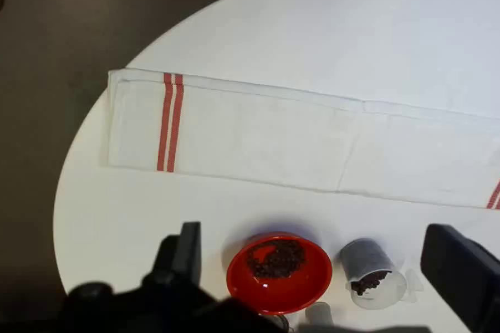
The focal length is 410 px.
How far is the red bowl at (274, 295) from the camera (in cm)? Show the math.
True size ≈ 15.4 cm
Opposite edges: (241, 249), (318, 297)
Size in the image = √((318 − 241)² + (297 − 249)²) = 91 px
Depth = focal length × true size ÷ size in the image = 410 × 15.4 ÷ 91 = 69.4 cm
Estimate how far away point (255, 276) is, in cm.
69.1
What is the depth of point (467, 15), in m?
0.49
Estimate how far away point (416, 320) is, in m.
0.77
